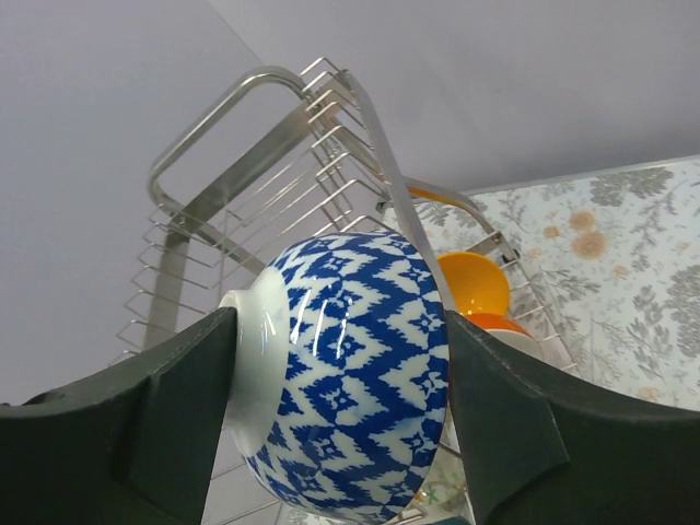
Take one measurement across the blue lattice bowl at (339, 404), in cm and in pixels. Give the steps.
Real size ≈ 6.6 cm
Edge pixels: (233, 383), (446, 375)
Apparent size = √((446 − 233)² + (383 − 375)²) = 213 px
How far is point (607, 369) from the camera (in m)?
0.46
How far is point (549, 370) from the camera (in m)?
0.09
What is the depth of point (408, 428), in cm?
11.5
